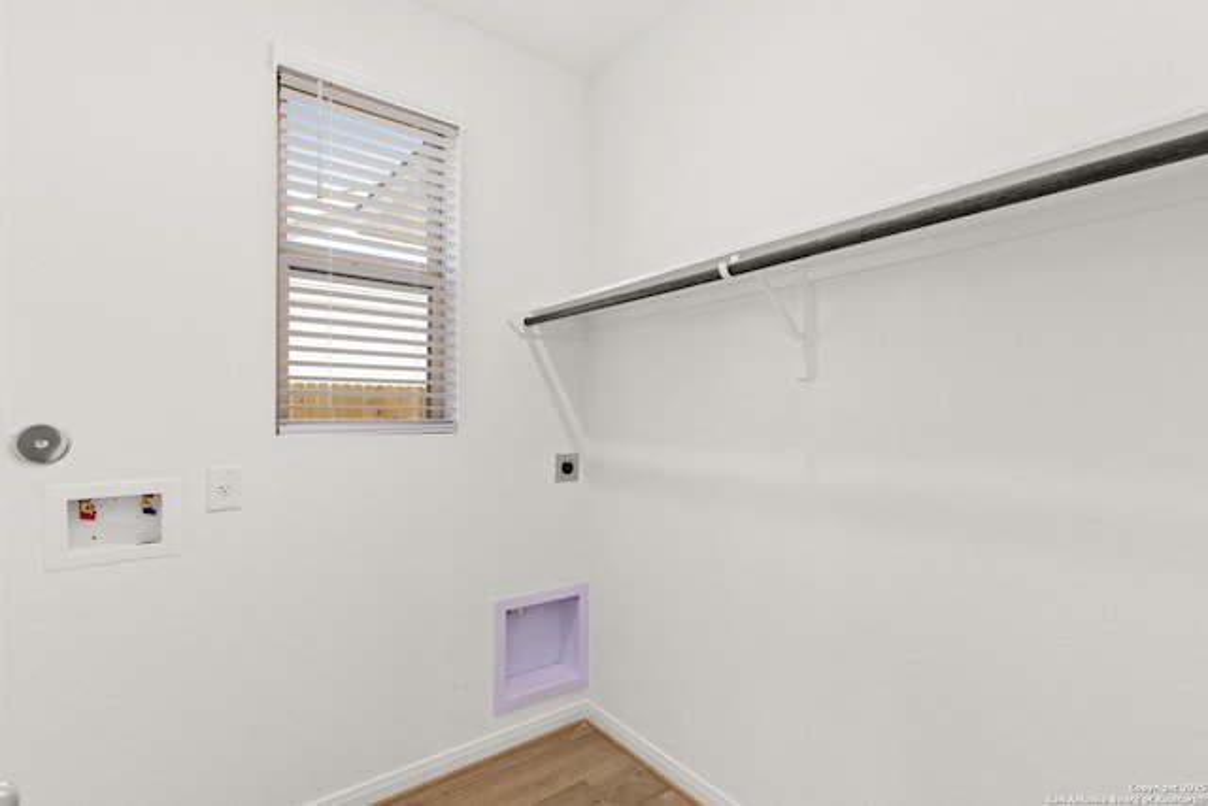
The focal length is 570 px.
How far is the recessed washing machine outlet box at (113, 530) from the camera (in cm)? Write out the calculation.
Edges: (44, 528), (181, 521)
Actual size ≈ 33.0 cm
Size in pixels = √((181 − 44)² + (528 − 521)²) = 137 px
Depth = focal length × actual size / size in pixels = 570 × 33.0 / 137 = 137.3 cm
